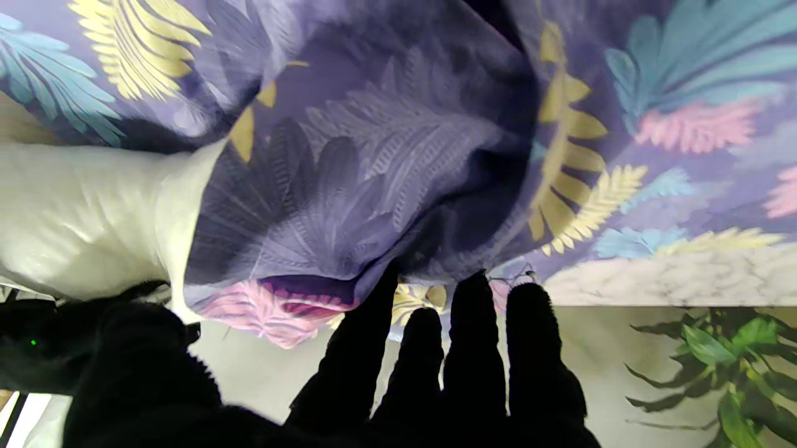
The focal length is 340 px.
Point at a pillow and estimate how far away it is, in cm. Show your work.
Location: (86, 211)
Edges: (98, 297), (110, 148)
Apparent span = √((110 − 98)² + (297 − 148)²) = 149 px
Actual span ≈ 9.4 cm
Distance from the camera = focal length × actual span / apparent span = 340 × 9.4 / 149 = 21.4 cm
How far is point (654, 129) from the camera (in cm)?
18.2
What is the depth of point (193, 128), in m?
0.210
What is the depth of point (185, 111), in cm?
19.8
